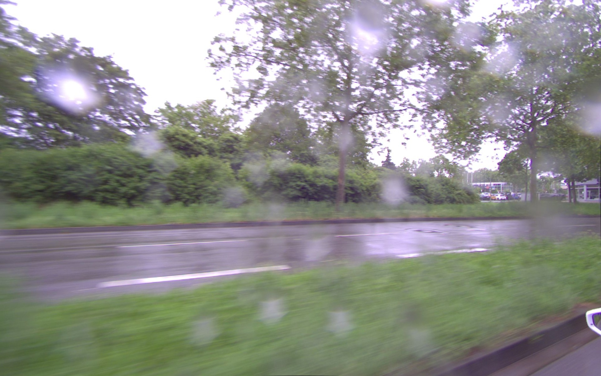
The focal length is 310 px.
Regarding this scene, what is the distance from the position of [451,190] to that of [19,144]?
1557 inches

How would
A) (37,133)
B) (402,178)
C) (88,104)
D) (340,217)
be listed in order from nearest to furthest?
(340,217) < (37,133) < (88,104) < (402,178)

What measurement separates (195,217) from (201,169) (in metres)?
10.2

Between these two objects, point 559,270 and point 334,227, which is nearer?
point 559,270

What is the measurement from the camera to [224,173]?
21570 millimetres

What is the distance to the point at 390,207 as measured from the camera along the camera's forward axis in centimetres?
1608

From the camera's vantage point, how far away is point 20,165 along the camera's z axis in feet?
50.8

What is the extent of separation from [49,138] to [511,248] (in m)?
31.2

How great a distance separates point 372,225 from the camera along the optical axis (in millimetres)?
12412

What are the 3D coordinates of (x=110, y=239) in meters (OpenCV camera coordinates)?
(-6.26, 1.54, 10.04)

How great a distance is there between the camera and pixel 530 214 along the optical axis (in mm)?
19024

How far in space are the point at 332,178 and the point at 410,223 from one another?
12.8 meters

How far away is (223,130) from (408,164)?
2015 inches

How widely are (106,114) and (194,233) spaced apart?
21902 millimetres

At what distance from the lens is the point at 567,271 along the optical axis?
490 centimetres

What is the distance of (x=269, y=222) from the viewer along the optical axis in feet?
40.2

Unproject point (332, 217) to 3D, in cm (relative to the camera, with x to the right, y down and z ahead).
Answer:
(132, 115, 1364)

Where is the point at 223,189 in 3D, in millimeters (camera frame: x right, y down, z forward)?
(-5181, -56, 20042)

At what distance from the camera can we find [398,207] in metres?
15.7

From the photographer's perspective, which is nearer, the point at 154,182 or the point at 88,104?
the point at 154,182

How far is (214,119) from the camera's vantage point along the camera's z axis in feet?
105

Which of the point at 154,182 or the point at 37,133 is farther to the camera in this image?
the point at 37,133

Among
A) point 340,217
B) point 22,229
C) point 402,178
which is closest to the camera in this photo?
point 22,229
